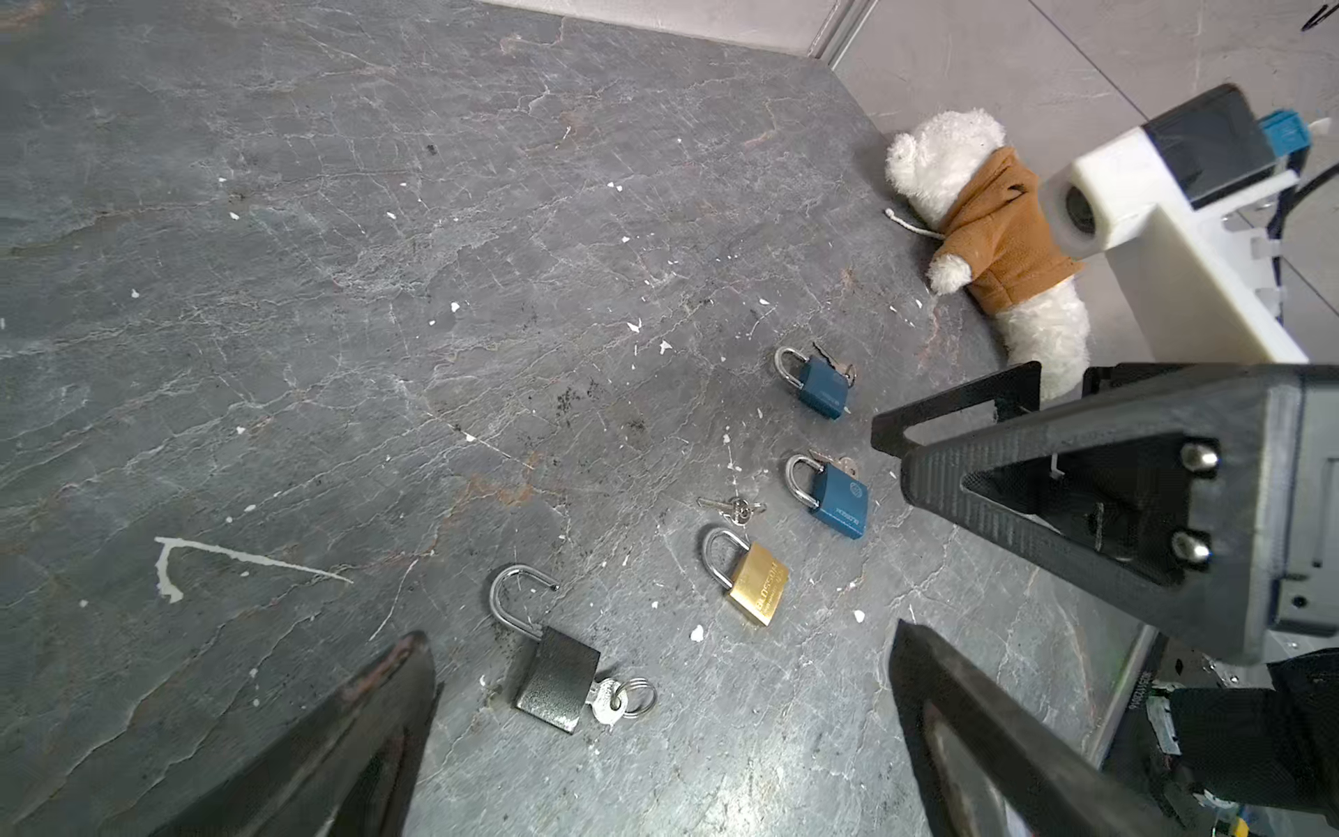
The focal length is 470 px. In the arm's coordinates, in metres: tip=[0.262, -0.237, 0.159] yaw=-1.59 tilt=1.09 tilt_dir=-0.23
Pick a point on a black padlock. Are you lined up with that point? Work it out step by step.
Black padlock: pixel (554, 677)
Going straight down, the gripper lands at: (548, 698)
Gap right in the image ≈ 0.001 m
Gap up in the image ≈ 0.008 m
Image right, in the arm's axes = (cos(yaw), sin(yaw)) = (cos(-1.59), sin(-1.59)) = (-0.019, -1.000)
Image up, in the arm's axes = (-sin(yaw), cos(yaw)) = (1.000, -0.019)
Move = gap right × image right + gap up × image up = 0.001 × (-0.019, -1.000) + 0.008 × (1.000, -0.019) = (0.008, -0.001) m
Target = tip + move = (0.262, -0.237) + (0.008, -0.001) = (0.270, -0.238) m
Distance to move = √(0.008² + (-0.001)²) = 0.008 m
Lined up (within 0.02 m)? 0.008 < 0.02, so yes
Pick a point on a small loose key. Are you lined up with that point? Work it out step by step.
Small loose key: pixel (735, 508)
Going straight down, the gripper lands at: (548, 698)
Gap right in the image ≈ 0.103 m
Gap up in the image ≈ 0.096 m
Image right, in the arm's axes = (cos(yaw), sin(yaw)) = (cos(-1.59), sin(-1.59)) = (-0.019, -1.000)
Image up, in the arm's axes = (-sin(yaw), cos(yaw)) = (1.000, -0.019)
Move = gap right × image right + gap up × image up = 0.103 × (-0.019, -1.000) + 0.096 × (1.000, -0.019) = (0.094, -0.105) m
Target = tip + move = (0.262, -0.237) + (0.094, -0.105) = (0.356, -0.342) m
Distance to move = √(0.094² + (-0.105)²) = 0.141 m
Lined up (within 0.02 m)? 0.141 ≥ 0.02, so no
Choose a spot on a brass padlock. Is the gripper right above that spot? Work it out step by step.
Brass padlock: pixel (754, 583)
Going straight down, the gripper lands at: (548, 698)
Gap right in the image ≈ 0.107 m
Gap up in the image ≈ 0.053 m
Image right, in the arm's axes = (cos(yaw), sin(yaw)) = (cos(-1.59), sin(-1.59)) = (-0.019, -1.000)
Image up, in the arm's axes = (-sin(yaw), cos(yaw)) = (1.000, -0.019)
Move = gap right × image right + gap up × image up = 0.107 × (-0.019, -1.000) + 0.053 × (1.000, -0.019) = (0.051, -0.108) m
Target = tip + move = (0.262, -0.237) + (0.051, -0.108) = (0.313, -0.345) m
Distance to move = √(0.051² + (-0.108)²) = 0.119 m
Lined up (within 0.02 m)? 0.119 ≥ 0.02, so no
